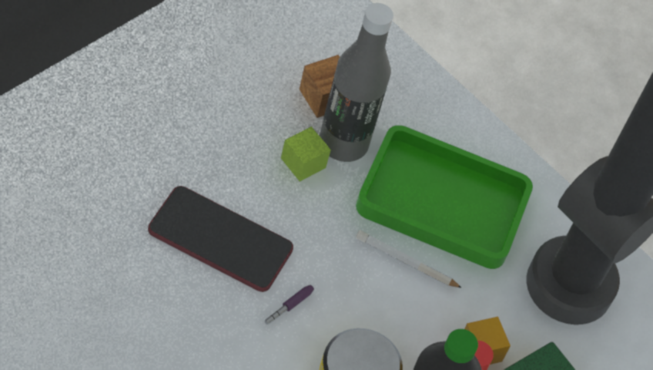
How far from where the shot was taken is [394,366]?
1635 mm

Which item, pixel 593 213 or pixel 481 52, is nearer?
pixel 593 213

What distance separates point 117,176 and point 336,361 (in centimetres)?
33.7

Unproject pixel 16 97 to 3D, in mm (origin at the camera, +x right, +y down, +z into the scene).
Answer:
(-356, -100, 1795)

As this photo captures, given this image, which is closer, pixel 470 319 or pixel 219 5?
pixel 470 319

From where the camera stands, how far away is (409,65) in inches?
75.19

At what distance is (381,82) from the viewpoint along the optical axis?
170.5 cm

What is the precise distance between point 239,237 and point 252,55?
26.6cm

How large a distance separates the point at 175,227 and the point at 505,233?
37.7 centimetres

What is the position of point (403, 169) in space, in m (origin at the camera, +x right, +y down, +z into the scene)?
(0.090, -0.018, 1.818)

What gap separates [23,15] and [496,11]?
1.537 m

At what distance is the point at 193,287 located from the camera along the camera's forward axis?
169.2 centimetres

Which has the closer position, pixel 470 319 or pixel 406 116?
pixel 470 319

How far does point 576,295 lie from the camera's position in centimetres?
171.8

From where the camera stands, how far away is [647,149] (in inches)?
59.01

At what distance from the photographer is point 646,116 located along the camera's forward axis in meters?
1.473

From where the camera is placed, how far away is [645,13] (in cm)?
323.7

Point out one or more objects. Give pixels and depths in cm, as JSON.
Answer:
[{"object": "tray", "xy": [444, 196], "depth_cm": 180.5}, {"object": "phone", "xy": [221, 238], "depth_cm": 172.2}]
